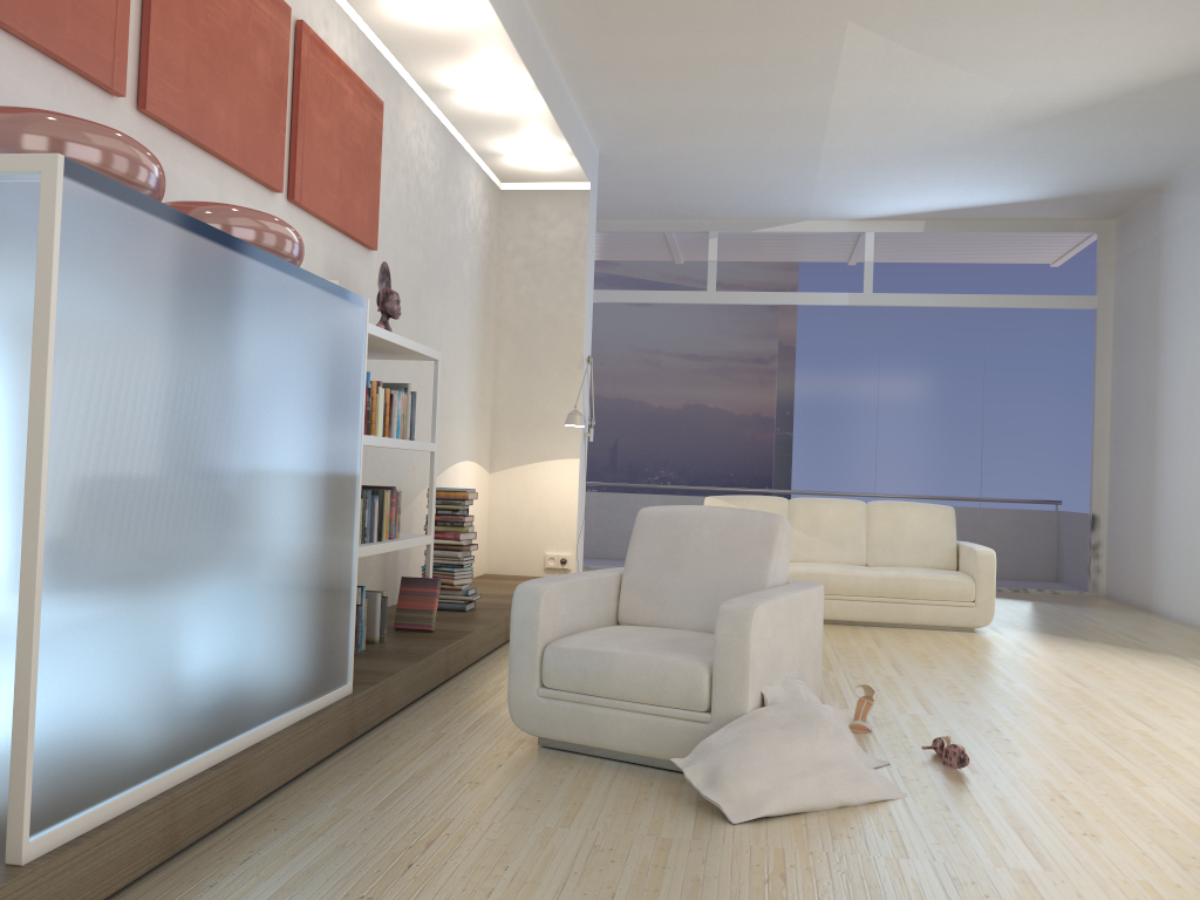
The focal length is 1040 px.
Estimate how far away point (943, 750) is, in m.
3.639
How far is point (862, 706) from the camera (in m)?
4.123
